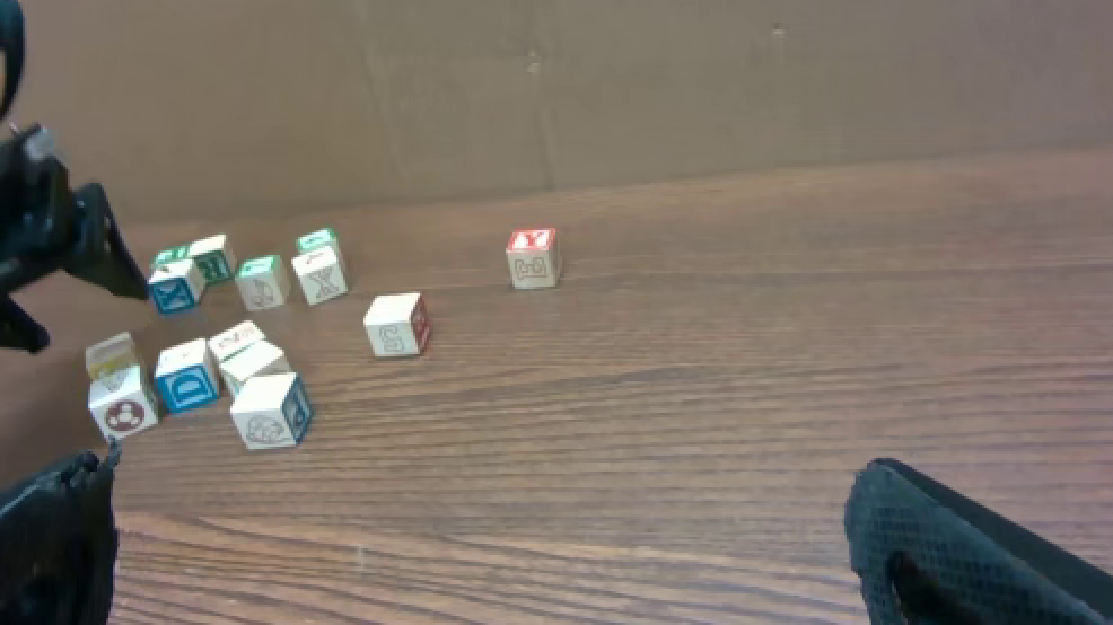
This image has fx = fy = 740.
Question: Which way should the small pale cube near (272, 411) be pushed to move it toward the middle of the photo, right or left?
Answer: Right.

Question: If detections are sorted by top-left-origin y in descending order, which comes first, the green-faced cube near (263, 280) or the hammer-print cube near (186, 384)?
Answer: The hammer-print cube.

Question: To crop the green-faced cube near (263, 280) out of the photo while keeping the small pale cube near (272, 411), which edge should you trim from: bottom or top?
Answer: Top.

